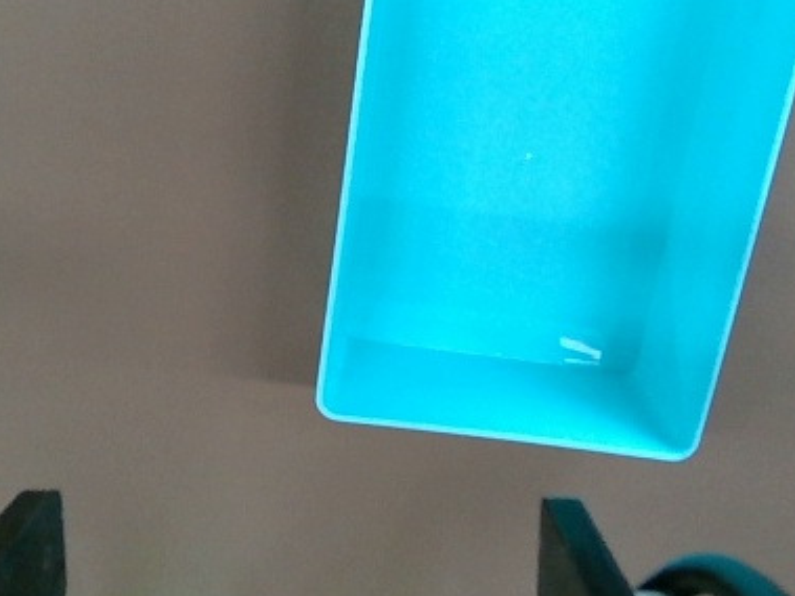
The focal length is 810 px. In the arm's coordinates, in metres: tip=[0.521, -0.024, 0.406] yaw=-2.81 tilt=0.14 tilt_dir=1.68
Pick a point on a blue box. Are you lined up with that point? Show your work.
Blue box: pixel (577, 66)
Going straight down, the gripper lands at: (357, 156)
Gap right in the picture ≈ 0.148 m
Gap up in the picture ≈ 0.060 m
Picture right, in the arm's axes = (cos(yaw), sin(yaw)) = (cos(-2.81), sin(-2.81)) = (-0.946, -0.326)
Picture up, in the arm's axes = (-sin(yaw), cos(yaw)) = (0.326, -0.946)
Move = gap right × picture right + gap up × picture up = 0.148 × (-0.946, -0.326) + 0.060 × (0.326, -0.946) = (-0.120, -0.105) m
Goal = tip + move = (0.521, -0.024) + (-0.120, -0.105) = (0.401, -0.129) m
Distance to move = √((-0.120)² + (-0.105)²) = 0.159 m
Lined up (within 0.02 m)? 0.159 ≥ 0.02, so no
